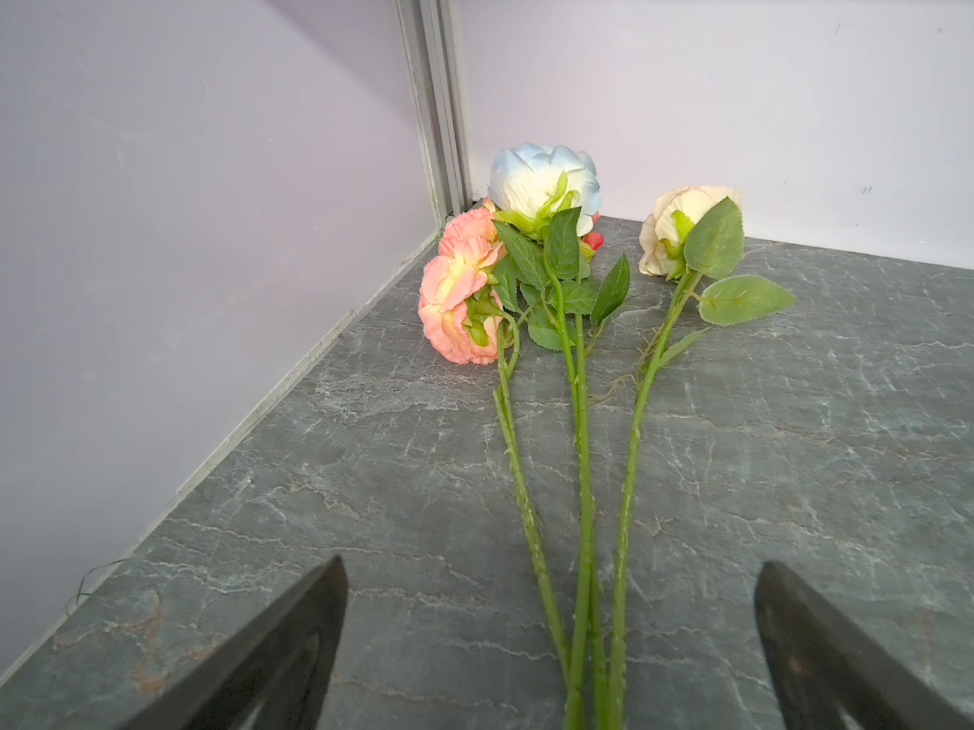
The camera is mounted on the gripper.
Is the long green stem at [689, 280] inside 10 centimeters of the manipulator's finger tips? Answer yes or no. no
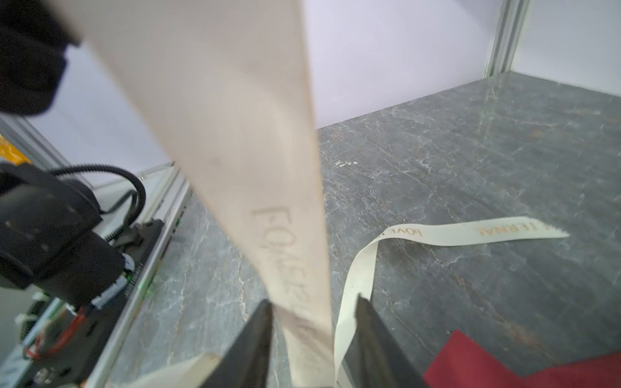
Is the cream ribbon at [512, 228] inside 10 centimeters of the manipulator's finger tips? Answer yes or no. no
